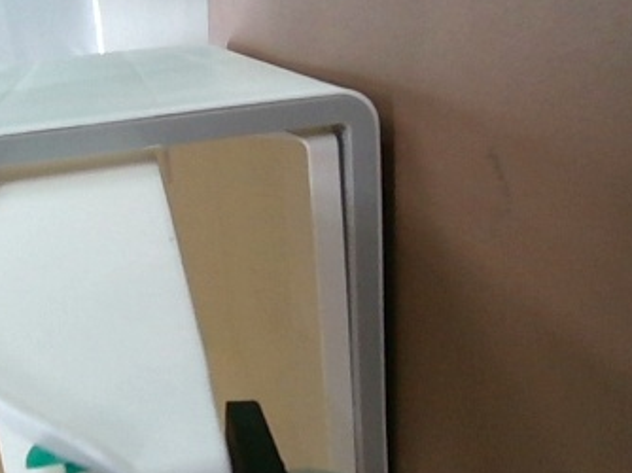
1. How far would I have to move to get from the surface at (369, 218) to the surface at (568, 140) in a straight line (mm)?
122 millimetres
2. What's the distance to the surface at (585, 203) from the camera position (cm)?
17.5 centimetres
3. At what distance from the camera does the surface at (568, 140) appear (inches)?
7.0 inches
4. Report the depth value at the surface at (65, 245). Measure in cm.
19.8 centimetres
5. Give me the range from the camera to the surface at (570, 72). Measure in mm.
173 millimetres
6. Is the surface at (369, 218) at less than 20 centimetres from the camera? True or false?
false
